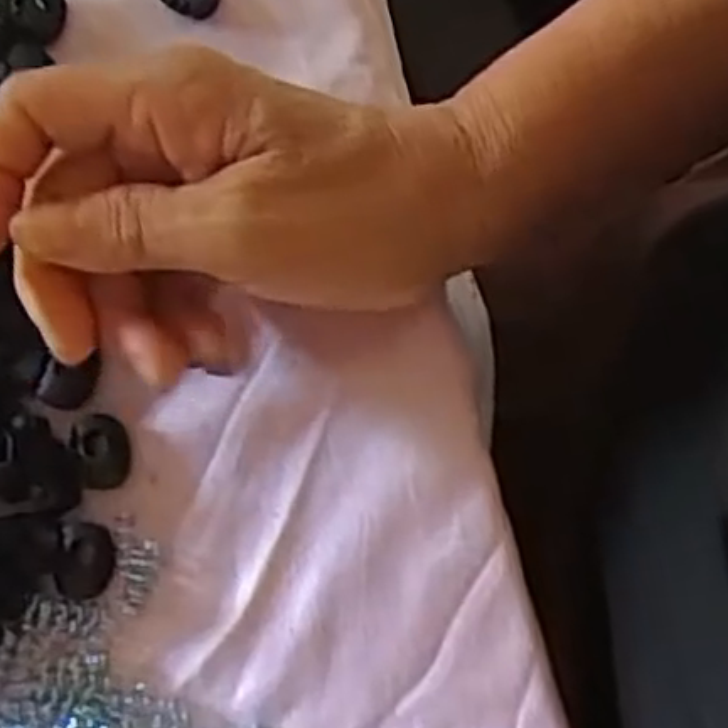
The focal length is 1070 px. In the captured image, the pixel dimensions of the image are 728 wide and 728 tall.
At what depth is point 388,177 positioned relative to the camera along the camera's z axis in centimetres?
27.0

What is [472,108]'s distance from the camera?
0.941 ft

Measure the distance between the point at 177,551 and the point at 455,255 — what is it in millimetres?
120

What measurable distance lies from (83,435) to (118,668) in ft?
0.22

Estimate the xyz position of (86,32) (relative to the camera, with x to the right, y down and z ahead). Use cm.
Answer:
(-9.1, -10.9, 35.3)

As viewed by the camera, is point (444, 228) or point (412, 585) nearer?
point (444, 228)

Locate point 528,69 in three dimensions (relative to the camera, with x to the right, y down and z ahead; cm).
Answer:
(4.5, -8.1, 29.3)

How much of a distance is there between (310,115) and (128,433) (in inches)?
4.56

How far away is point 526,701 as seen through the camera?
1.000ft

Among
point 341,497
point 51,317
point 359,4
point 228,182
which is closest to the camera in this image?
point 228,182

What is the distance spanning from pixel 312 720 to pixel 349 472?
0.07 meters

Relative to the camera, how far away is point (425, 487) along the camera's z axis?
319 millimetres

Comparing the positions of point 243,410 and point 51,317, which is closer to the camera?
point 51,317

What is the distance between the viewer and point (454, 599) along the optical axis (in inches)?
12.26

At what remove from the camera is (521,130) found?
0.920 ft

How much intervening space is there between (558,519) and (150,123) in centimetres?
20.5

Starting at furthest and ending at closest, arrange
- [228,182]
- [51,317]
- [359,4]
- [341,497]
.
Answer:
[359,4]
[341,497]
[51,317]
[228,182]

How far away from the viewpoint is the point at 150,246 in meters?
0.27

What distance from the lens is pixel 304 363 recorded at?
12.72 inches

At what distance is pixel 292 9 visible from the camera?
351 millimetres

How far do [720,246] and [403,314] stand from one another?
0.11 meters

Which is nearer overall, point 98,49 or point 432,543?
point 432,543

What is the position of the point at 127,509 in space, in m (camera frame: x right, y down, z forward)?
(-0.070, 0.043, 0.320)
